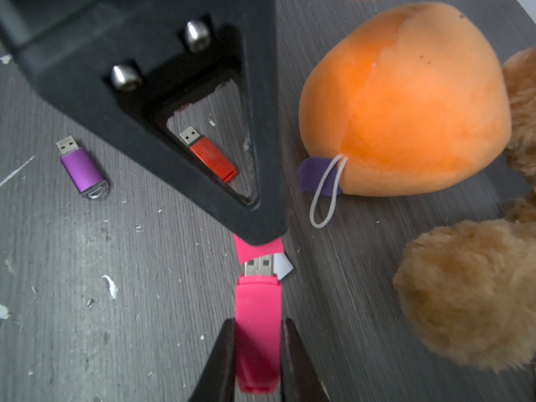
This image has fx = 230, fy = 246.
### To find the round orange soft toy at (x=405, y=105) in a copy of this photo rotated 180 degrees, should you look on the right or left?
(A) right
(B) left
B

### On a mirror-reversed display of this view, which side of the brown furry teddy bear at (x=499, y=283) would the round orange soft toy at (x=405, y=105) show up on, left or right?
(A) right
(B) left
A

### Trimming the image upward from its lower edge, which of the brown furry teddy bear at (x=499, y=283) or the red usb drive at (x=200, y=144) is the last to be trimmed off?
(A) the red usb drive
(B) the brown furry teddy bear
A

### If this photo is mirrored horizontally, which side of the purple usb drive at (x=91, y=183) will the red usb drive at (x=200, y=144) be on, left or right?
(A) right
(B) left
B

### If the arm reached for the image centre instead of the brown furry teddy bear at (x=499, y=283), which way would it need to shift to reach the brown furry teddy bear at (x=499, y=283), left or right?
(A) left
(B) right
B

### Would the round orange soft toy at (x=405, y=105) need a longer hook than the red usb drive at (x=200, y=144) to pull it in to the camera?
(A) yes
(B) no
B

